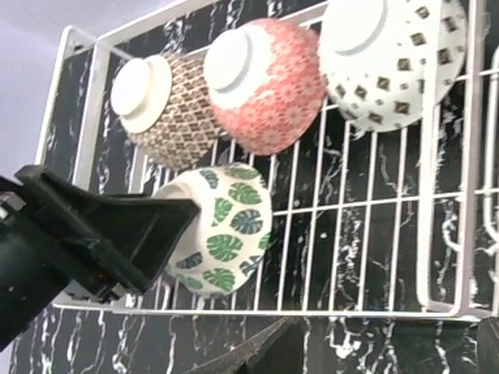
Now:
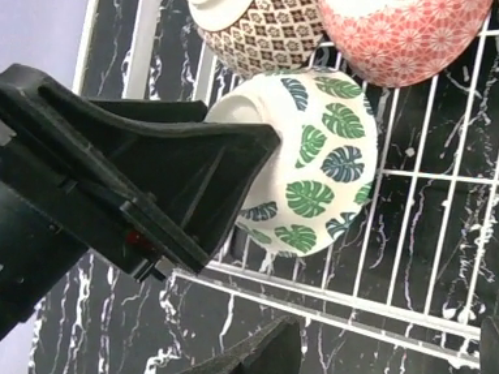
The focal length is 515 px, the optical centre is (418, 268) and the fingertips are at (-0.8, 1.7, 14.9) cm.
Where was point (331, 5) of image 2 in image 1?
[216, 103]
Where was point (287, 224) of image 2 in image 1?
[211, 268]
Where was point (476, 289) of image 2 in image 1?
[350, 294]
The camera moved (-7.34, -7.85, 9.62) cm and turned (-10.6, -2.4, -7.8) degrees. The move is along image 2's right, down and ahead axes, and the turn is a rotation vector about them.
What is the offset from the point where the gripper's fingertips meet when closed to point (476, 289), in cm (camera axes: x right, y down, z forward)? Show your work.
Same point in image 1: (350, 294)
Lens distortion: small
Without the rotation = (350, 294) rotated by (10.6, 2.4, 7.8) degrees = (375, 191)
Disparity in x = 375 - 476 = -101 px
Pixels from centre = 375 - 418 = -43 px
Depth = (focal length * move right - pixels from centre * move ahead) / disparity = (515 * (-7.34) - (-43) * 9.62) / (-101) = (-3780.1 - (-413.66)) / (-101) = -3366.44 / (-101) = 33.3 cm
Right of the camera = (x - centre x) * depth / focal length = (476 - 418) * 33.3 / 515 = 3.8 cm
Down from the camera = (y - centre y) * depth / focal length = (289 - 268) * 33.3 / 515 = 1.4 cm
From the fingertips = (right, down, depth) - fingertips = (3.8, 1.4, 33.3) - (-0.8, 1.7, 14.9) = (4.6, -0.3, 18.4) cm
Between the fingers? no
